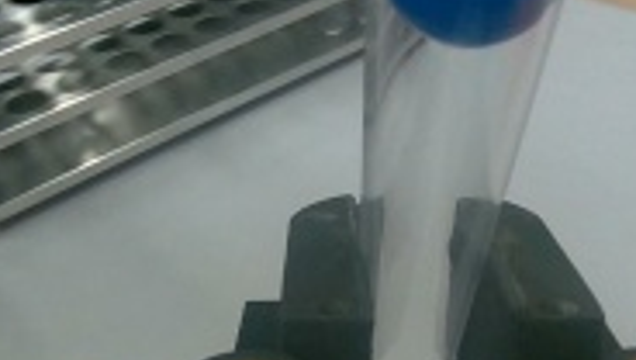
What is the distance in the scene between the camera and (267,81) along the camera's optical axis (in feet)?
1.244

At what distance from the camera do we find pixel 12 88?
0.315 m

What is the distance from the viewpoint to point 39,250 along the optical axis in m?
0.312

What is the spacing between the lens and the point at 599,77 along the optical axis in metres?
0.375

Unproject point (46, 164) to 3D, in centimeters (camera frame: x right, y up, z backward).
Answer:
(-11.4, 0.6, -32.7)

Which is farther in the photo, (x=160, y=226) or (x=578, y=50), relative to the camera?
(x=578, y=50)

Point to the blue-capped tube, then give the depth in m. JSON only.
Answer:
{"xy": [454, 115], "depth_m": 0.054}

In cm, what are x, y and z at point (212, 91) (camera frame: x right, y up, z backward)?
(-4.9, 4.0, -36.4)

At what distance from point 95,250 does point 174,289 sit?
0.045 meters

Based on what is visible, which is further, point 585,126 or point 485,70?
point 585,126

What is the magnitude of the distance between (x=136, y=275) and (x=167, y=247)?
0.018 meters

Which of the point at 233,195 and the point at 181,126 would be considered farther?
the point at 181,126

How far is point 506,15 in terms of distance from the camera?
4.7cm

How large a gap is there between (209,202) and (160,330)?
74mm

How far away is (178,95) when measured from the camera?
0.354 meters

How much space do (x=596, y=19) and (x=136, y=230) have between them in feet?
0.918

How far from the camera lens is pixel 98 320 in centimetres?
27.5

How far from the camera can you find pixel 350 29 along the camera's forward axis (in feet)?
1.334
